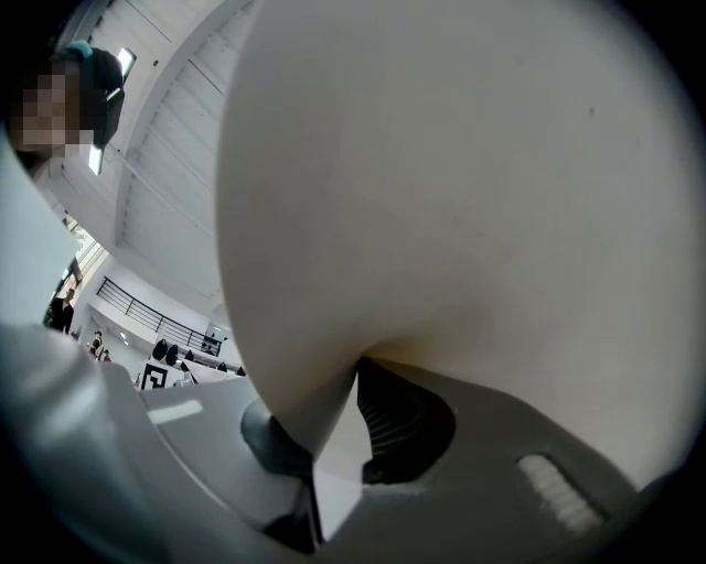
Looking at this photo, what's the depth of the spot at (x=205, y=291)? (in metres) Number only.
2.34
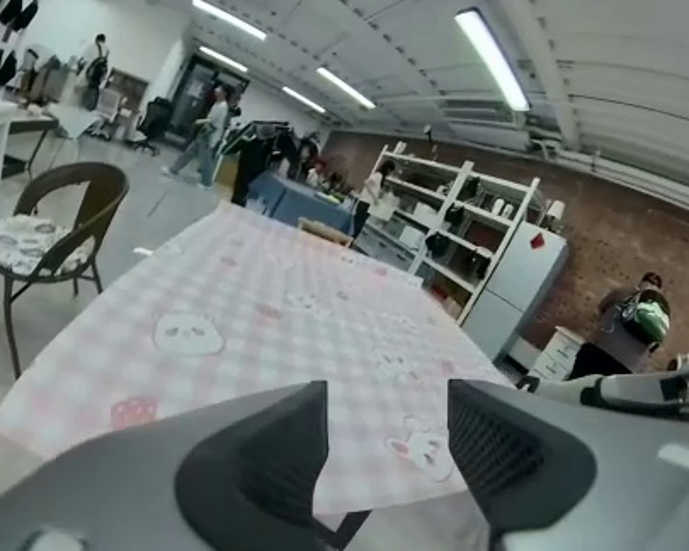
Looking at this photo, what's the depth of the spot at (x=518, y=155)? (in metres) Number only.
2.89
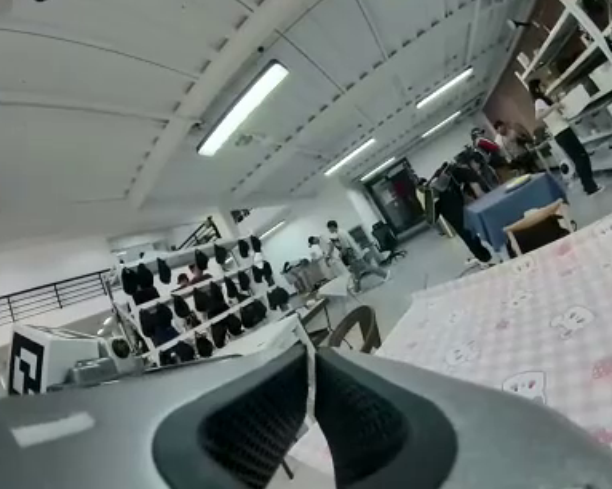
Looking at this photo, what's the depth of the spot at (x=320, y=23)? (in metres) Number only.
1.74
